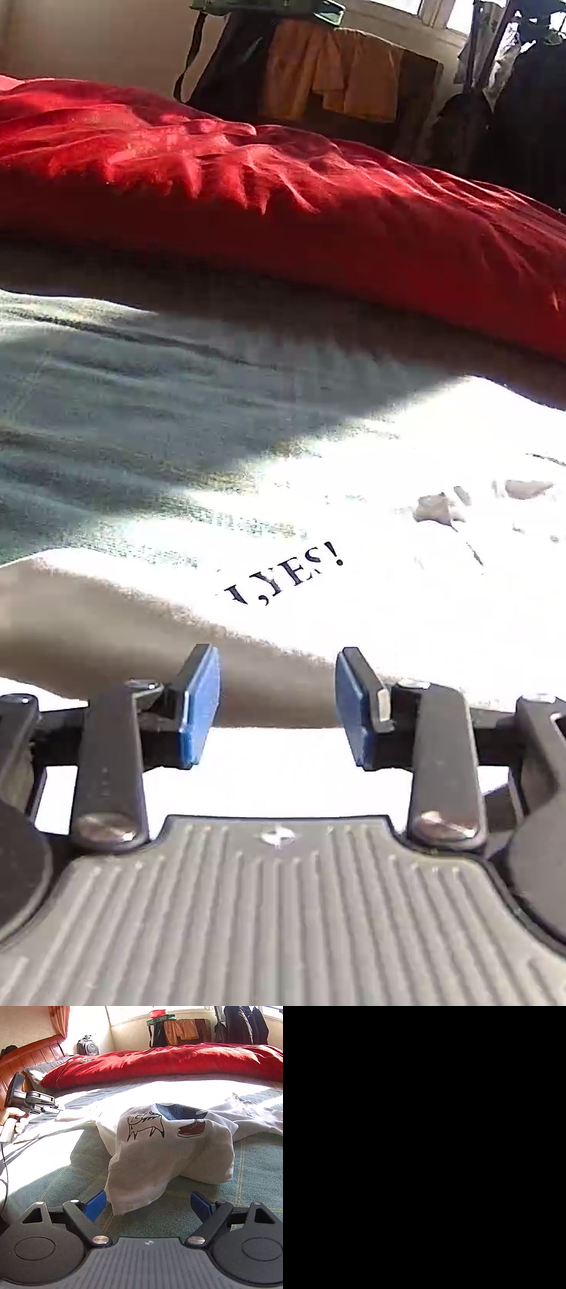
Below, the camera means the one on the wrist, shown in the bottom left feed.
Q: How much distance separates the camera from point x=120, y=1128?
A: 20 cm
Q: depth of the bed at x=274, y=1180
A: 19 cm
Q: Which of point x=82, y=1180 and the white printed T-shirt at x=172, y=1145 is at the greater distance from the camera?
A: point x=82, y=1180
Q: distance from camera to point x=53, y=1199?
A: 25 cm
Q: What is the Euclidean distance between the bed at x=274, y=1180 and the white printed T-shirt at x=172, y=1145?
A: 18 cm
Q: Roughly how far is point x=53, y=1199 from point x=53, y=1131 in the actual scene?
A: 30 cm
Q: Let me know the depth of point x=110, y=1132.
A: 29 cm
